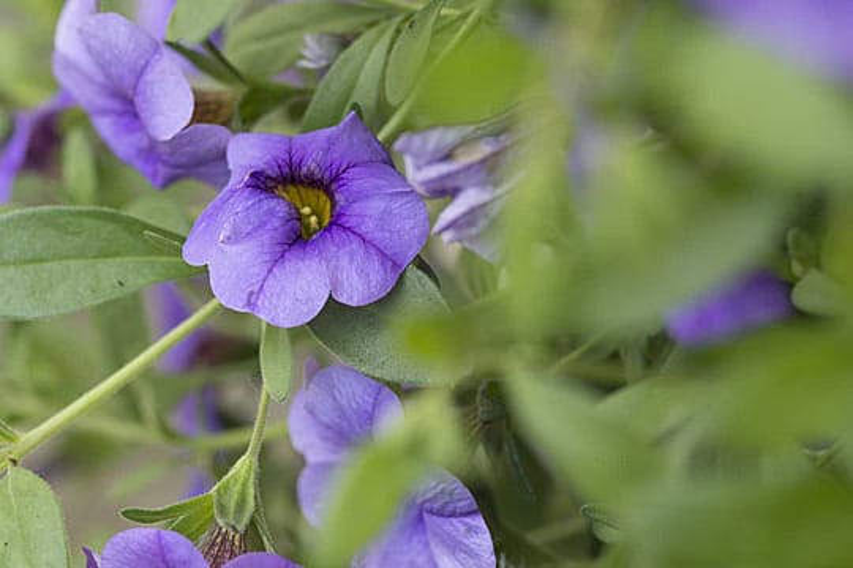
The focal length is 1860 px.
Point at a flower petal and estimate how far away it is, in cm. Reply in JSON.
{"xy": [338, 414], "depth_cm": 22.1}
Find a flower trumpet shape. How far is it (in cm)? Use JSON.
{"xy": [307, 224], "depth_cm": 22.1}
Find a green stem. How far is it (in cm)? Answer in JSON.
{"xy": [259, 425], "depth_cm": 21.2}
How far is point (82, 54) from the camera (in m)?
0.24
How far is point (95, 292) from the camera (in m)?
0.22
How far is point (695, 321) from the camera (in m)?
0.21
